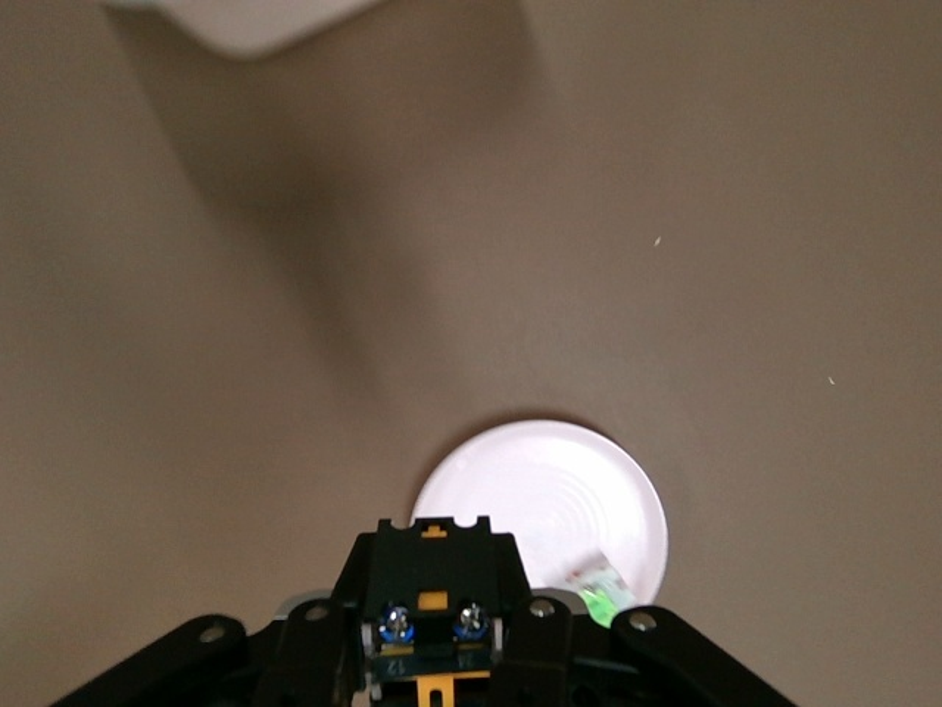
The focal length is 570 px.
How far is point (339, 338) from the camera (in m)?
0.397
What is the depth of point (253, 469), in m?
0.407
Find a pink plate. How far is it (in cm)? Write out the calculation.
Location: (552, 495)
Edges: (456, 448), (665, 567)
Size in pixels = √((665 - 456)² + (567 - 448)²) = 241 px
Actual size ≈ 17.6 cm
Distance = focal length × actual size / size in pixels = 570 × 17.6 / 241 = 41.6 cm
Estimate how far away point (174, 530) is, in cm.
41.1
